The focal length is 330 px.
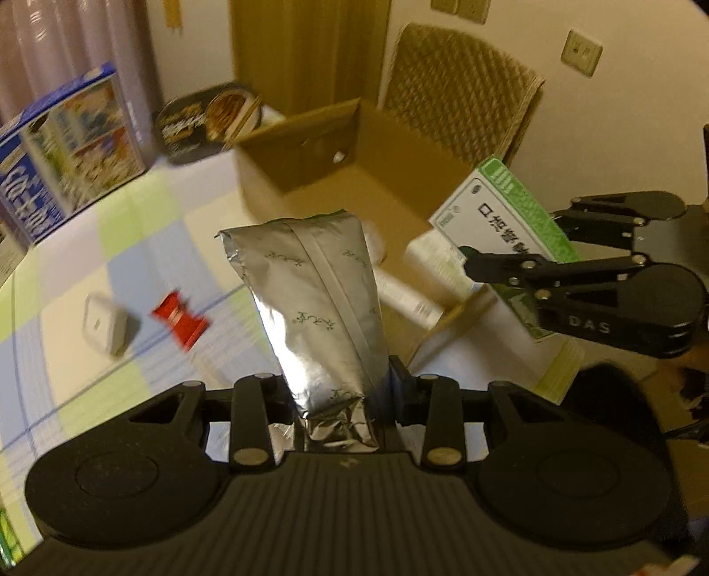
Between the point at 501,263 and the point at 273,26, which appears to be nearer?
the point at 501,263

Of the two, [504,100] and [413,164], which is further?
[504,100]

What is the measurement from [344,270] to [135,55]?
4.831 feet

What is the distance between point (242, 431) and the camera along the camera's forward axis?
6.9 centimetres

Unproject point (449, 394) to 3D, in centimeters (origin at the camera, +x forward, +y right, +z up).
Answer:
(8.9, 2.9, -3.3)

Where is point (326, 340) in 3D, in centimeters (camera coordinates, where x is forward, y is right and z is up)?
(11.6, -0.8, -2.1)

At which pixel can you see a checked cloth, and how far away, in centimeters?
(132, 231), 44.5 centimeters

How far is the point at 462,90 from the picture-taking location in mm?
705

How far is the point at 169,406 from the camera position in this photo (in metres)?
0.082

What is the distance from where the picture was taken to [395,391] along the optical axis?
0.115m

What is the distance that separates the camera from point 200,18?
57.5cm

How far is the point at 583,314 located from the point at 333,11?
34.83 inches

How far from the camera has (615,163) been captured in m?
0.552

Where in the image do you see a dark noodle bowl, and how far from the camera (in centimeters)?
(204, 119), 50.4 centimeters

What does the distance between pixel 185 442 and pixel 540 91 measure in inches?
34.96

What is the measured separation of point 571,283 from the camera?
13.5 centimetres

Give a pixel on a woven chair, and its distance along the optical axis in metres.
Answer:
(461, 89), 0.704 metres

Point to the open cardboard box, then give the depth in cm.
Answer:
[390, 132], 44.1 cm

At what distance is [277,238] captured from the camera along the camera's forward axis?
134 mm

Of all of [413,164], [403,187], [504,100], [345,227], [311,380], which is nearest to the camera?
[311,380]

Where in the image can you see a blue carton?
(61, 150)

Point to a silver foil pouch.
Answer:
(309, 305)

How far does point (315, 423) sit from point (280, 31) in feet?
2.670
